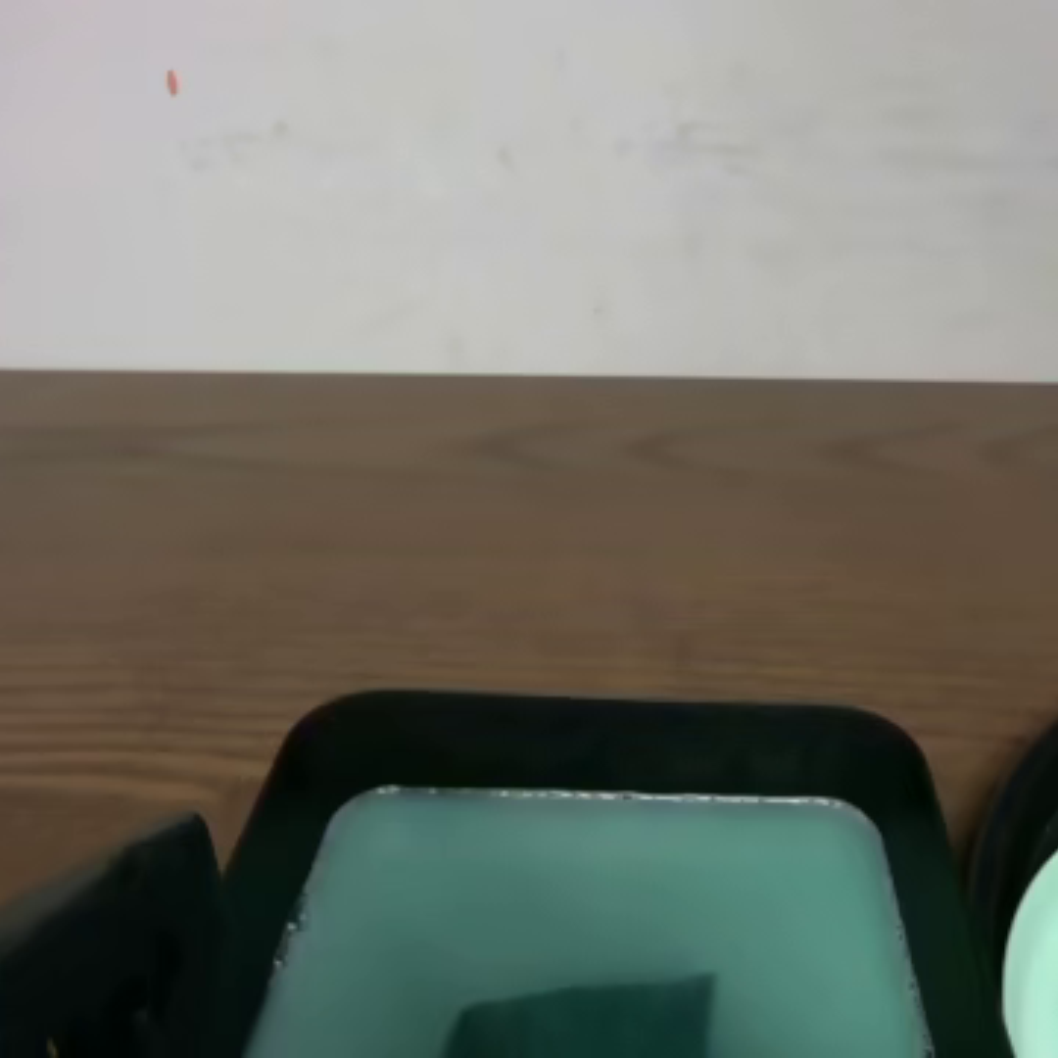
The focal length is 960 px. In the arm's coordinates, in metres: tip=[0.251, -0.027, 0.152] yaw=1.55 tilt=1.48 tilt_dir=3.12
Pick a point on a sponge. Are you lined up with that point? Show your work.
Sponge: at (583, 1018)
Going straight down, the gripper lands: below the picture
Gap right in the picture ≈ -0.013 m
Gap up in the picture ≈ 0.077 m
Picture right, in the arm's axes = (cos(yaw), sin(yaw)) = (cos(1.55), sin(1.55)) = (0.021, 1.000)
Picture up, in the arm's axes = (-sin(yaw), cos(yaw)) = (-1.000, 0.021)
Move = gap right · picture right + gap up · picture up = -0.013 · (0.021, 1.000) + 0.077 · (-1.000, 0.021) = (-0.077, -0.011) m
Goal = tip + move = (0.251, -0.027) + (-0.077, -0.011) = (0.174, -0.038) m
Length of the move = √((-0.077)² + (-0.011)²) = 0.078 m
Lined up (within 0.02 m)? 0.078 ≥ 0.02, so no
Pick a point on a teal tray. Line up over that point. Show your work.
Teal tray: at (609, 745)
Going straight down, the gripper lands: below the picture
Gap right in the picture ≈ -0.011 m
Gap up in the picture ≈ 0.163 m
Picture right, in the arm's axes = (cos(yaw), sin(yaw)) = (cos(1.55), sin(1.55)) = (0.021, 1.000)
Picture up, in the arm's axes = (-sin(yaw), cos(yaw)) = (-1.000, 0.021)
Move = gap right · picture right + gap up · picture up = -0.011 · (0.021, 1.000) + 0.163 · (-1.000, 0.021) = (-0.163, -0.008) m
Goal = tip + move = (0.251, -0.027) + (-0.163, -0.008) = (0.088, -0.035) m
Length of the move = √((-0.163)² + (-0.008)²) = 0.163 m
Already lined up (within 0.02 m)? 0.163 ≥ 0.02, so no
